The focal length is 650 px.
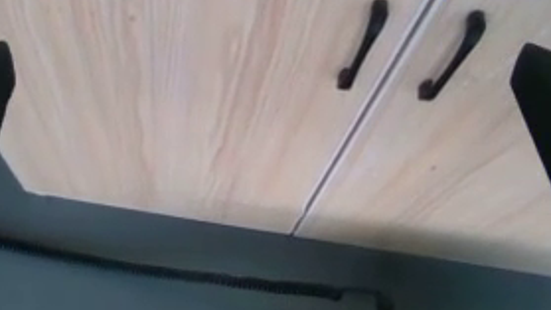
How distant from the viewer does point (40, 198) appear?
1.032 m

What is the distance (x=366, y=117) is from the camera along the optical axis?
646 mm

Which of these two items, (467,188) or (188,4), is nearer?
(188,4)

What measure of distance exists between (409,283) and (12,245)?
0.620 metres

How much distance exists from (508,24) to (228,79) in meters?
0.245

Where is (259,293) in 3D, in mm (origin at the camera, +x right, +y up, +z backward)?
(-27, -210, -1041)

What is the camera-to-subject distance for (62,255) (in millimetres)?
1010

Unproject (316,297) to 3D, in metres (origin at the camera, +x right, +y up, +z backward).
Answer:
(0.061, -0.216, -1.051)

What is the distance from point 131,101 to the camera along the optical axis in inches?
26.20

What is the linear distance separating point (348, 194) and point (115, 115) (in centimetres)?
31.2

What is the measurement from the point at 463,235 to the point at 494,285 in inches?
7.62

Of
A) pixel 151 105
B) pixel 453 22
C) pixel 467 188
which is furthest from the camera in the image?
pixel 467 188

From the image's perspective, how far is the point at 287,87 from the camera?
607 millimetres

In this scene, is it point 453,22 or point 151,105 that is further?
point 151,105

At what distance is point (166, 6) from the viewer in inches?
19.87

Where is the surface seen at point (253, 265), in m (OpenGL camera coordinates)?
(-0.037, -0.170, -1.051)

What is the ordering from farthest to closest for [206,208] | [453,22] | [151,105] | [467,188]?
[206,208] → [467,188] → [151,105] → [453,22]

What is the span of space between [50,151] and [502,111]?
52.9cm

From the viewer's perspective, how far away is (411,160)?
72.7 cm

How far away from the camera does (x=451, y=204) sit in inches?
32.97

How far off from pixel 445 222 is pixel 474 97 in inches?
13.60

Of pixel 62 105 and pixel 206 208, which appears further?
pixel 206 208

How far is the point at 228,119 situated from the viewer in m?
0.678
